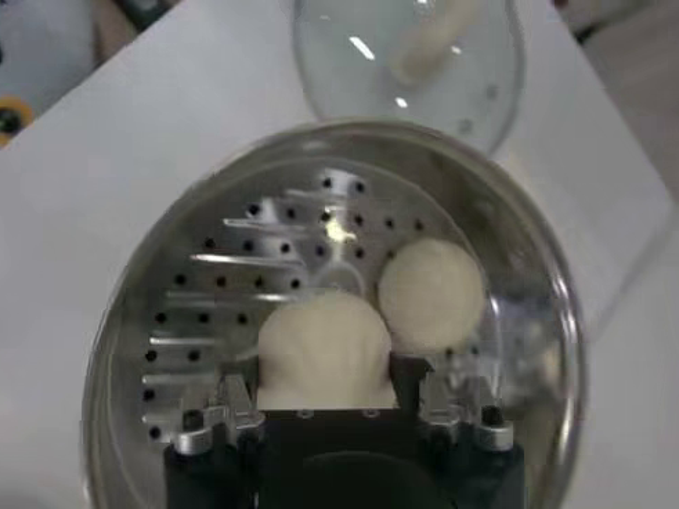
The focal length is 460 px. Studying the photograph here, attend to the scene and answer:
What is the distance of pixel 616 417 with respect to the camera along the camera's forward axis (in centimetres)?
52.5

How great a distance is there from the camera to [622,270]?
63.8 centimetres

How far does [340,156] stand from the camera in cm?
31.0

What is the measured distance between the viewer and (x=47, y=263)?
0.366 metres

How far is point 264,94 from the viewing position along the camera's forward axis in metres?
0.446

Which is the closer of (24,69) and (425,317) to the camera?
(425,317)

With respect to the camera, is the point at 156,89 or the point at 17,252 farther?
the point at 156,89

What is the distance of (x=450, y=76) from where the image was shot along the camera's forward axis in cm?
52.8

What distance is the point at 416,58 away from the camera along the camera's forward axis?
47.1 centimetres

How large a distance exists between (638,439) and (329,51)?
0.515 m

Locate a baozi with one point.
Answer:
(328,353)

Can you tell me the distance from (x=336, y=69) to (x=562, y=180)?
32.2 centimetres

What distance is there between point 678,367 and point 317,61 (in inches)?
20.11

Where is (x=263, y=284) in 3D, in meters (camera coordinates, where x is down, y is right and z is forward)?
(0.019, -0.049, 0.291)

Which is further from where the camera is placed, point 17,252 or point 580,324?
point 17,252

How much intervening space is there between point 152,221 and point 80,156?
81 mm

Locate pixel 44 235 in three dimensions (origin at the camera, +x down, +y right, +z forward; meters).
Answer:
(-0.016, -0.249, 0.366)

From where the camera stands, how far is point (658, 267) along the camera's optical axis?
634mm
